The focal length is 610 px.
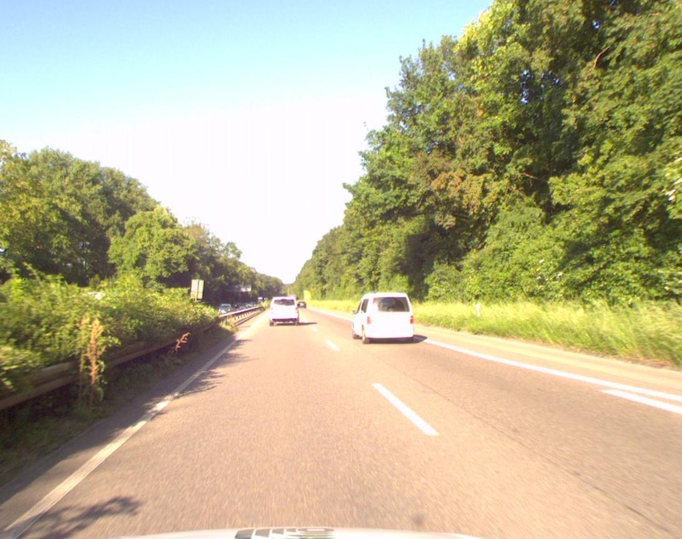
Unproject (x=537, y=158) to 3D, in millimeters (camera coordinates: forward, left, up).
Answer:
(32868, -9836, 5556)

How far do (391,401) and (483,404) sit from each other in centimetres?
130

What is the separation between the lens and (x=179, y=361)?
14.4 metres

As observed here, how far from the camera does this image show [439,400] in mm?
8978

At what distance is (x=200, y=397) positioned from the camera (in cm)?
914

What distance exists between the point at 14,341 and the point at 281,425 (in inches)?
131

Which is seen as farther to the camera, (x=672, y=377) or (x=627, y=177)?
(x=627, y=177)

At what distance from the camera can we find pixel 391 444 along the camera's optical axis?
6269 mm

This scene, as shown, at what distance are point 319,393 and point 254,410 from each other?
1.74 meters

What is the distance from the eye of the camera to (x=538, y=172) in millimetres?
37896

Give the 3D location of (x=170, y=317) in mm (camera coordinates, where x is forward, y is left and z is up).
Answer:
(12610, 3714, -1033)

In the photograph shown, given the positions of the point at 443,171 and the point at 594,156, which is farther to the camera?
the point at 443,171

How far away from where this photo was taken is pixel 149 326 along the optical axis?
12.4 m

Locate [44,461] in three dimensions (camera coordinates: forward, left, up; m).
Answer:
(5.45, 2.86, -1.81)

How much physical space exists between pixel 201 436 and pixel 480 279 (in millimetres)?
31083

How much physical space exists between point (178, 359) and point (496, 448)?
9.83 meters

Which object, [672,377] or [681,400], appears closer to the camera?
[681,400]

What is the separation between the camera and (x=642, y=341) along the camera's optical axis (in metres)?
15.2

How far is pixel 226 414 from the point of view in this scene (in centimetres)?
786

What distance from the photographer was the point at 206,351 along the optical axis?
17830 millimetres

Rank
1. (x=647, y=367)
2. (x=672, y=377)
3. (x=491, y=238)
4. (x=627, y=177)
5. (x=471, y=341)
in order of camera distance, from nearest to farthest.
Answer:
(x=672, y=377) < (x=647, y=367) < (x=627, y=177) < (x=471, y=341) < (x=491, y=238)

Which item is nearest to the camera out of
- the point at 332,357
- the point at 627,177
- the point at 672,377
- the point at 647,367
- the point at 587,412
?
the point at 587,412

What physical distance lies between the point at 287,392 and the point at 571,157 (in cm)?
2601
